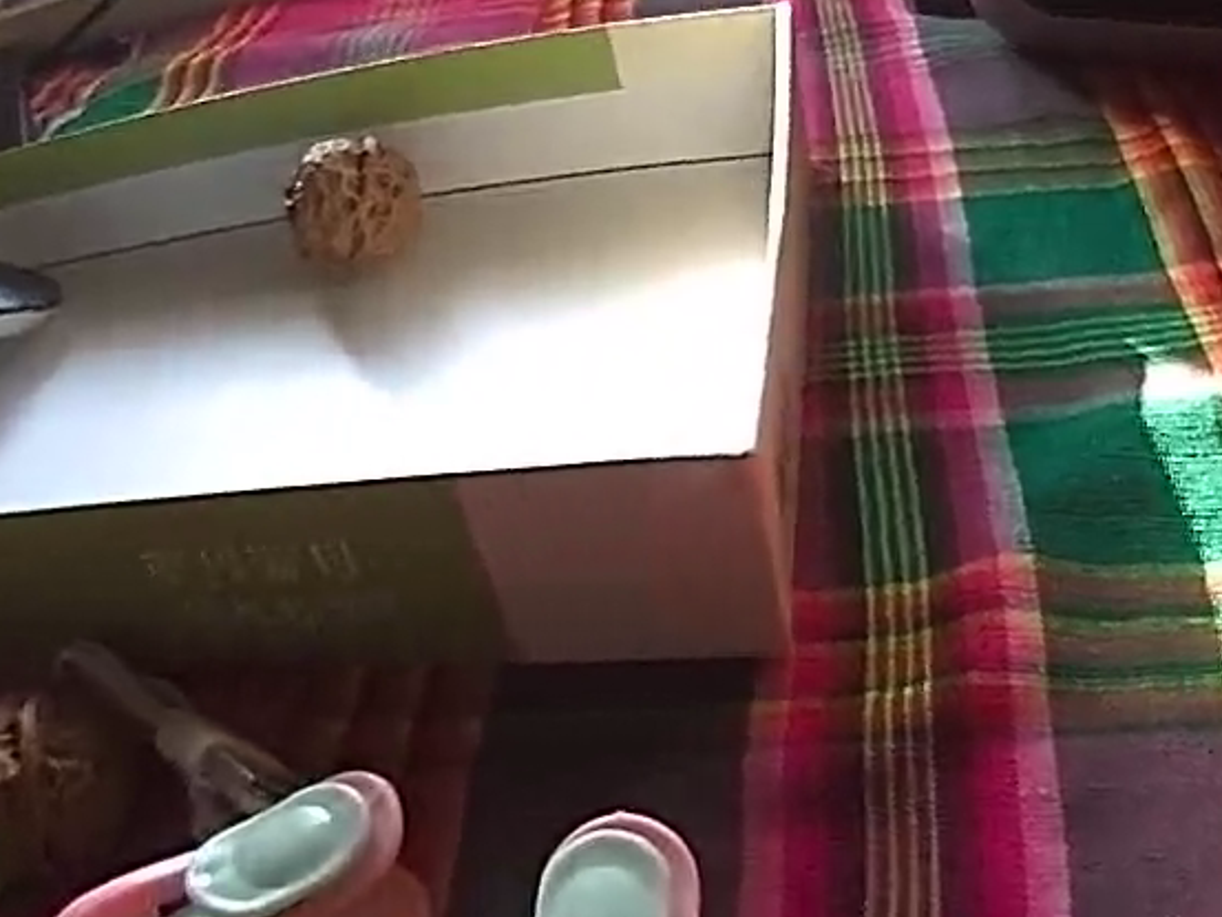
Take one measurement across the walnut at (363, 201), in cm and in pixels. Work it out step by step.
Actual span ~ 2.8 cm
Edge pixels: (287, 221), (418, 188)
Span in pixels = sqrt((418 - 287)**2 + (221 - 188)**2) = 135 px
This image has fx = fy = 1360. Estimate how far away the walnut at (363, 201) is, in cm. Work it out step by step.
Depth = focal length * actual span / span in pixels = 1360 * 2.8 / 135 = 28.2 cm
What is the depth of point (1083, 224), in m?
0.24
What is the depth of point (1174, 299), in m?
0.22
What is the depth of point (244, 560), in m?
0.18
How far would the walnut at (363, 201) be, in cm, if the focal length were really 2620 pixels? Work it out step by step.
Depth = focal length * actual span / span in pixels = 2620 * 2.8 / 135 = 54.3 cm
